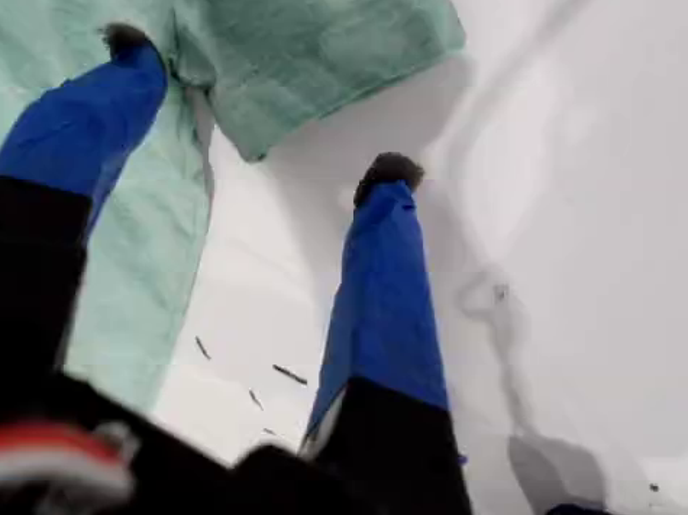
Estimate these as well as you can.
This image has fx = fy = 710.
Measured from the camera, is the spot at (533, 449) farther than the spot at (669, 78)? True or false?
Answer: true
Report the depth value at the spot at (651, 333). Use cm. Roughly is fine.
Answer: about 22 centimeters
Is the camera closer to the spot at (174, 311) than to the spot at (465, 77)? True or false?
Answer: false
